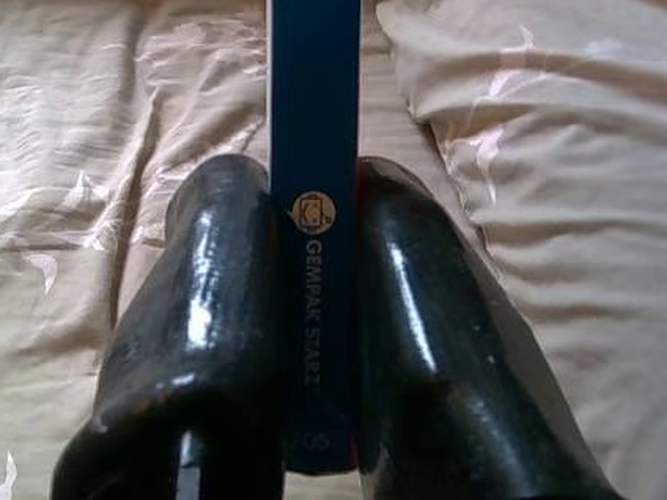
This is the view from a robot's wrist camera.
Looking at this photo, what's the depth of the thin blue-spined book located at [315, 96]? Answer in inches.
about 2.8 inches

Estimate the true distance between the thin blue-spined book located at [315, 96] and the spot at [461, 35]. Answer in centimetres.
about 42.9 centimetres

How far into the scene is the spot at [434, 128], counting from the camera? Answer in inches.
about 19.0 inches

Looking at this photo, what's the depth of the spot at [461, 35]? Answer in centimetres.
about 46.6 centimetres

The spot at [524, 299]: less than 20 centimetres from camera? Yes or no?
no

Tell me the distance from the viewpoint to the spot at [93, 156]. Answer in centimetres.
about 48.5 centimetres

